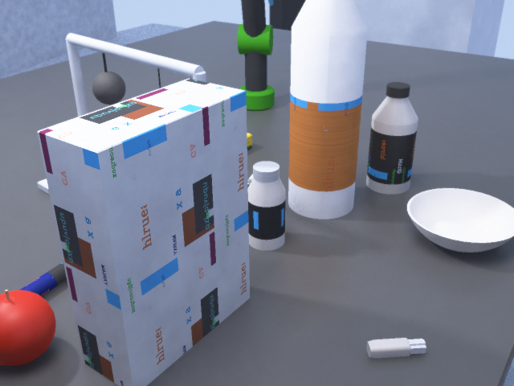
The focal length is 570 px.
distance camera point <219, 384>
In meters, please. 0.483
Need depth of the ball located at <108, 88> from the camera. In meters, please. 0.722
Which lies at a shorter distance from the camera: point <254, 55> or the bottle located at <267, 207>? bottle located at <267, 207>
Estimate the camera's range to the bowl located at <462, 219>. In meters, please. 0.714
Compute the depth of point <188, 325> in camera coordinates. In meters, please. 0.508
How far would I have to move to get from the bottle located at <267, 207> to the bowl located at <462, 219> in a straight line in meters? 0.259
